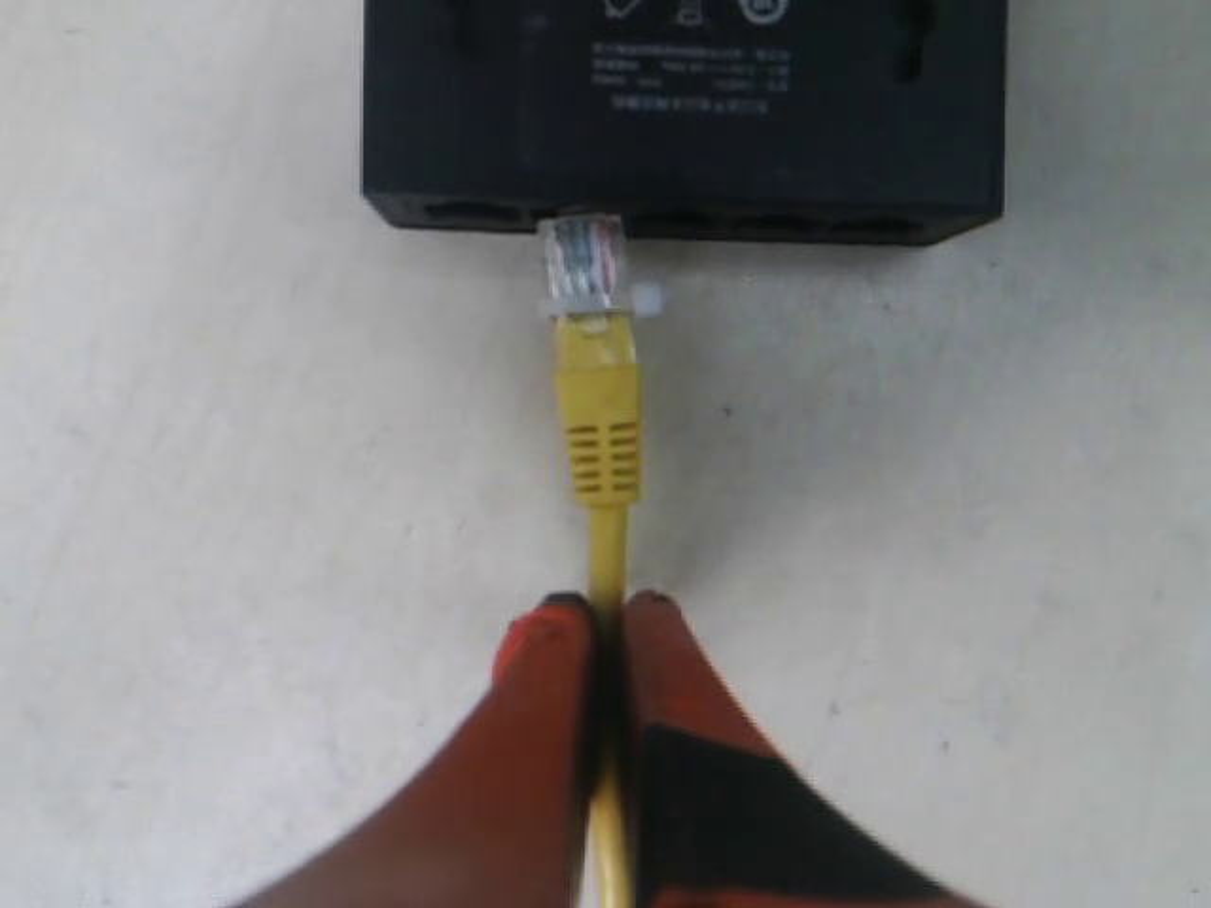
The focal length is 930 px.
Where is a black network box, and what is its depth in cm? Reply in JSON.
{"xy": [808, 122], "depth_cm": 11.6}
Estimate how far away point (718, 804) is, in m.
0.072
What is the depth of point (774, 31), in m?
0.116
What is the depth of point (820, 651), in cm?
14.2
